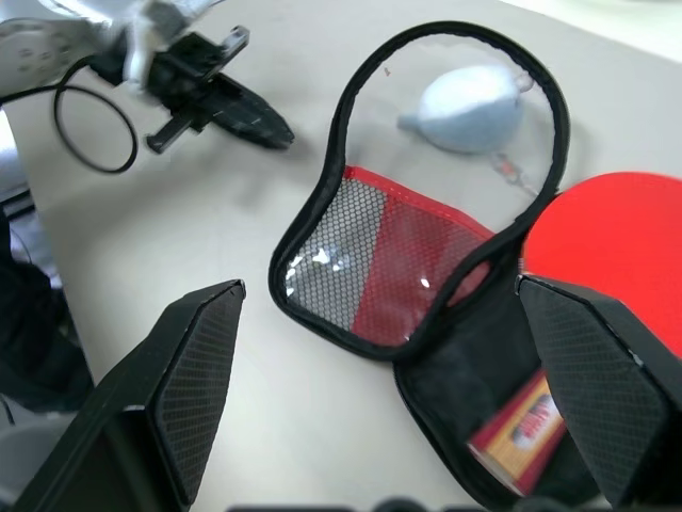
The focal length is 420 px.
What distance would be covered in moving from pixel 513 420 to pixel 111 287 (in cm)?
28.5

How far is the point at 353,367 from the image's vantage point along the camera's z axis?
0.26m

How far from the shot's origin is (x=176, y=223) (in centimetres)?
33.6

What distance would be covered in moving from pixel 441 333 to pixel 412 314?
2.1cm

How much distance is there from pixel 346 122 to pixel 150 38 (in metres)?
0.15

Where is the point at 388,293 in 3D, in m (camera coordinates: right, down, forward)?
(0.035, 0.025, 0.279)

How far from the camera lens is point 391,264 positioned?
29.1 cm

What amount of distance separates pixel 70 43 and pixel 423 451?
34.8 cm

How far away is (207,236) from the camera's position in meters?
0.33

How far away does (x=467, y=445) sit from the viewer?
22.5 centimetres

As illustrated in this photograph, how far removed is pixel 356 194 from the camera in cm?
31.8

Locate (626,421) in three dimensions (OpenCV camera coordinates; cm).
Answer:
(4.6, 2.6, 6.6)

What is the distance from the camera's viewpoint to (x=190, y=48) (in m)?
0.30

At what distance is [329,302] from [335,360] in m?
0.04

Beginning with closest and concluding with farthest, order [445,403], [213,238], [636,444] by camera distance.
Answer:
[636,444], [445,403], [213,238]

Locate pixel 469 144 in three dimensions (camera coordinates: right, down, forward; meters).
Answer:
(0.110, -0.092, 0.344)

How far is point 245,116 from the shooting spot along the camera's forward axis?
333mm

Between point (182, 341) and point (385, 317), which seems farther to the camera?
point (385, 317)

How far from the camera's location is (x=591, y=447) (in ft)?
0.25

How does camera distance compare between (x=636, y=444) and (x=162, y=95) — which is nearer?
(x=636, y=444)

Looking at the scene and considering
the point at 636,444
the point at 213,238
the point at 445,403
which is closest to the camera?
the point at 636,444

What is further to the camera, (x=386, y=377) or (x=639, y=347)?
(x=386, y=377)

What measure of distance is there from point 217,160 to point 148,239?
9.1cm
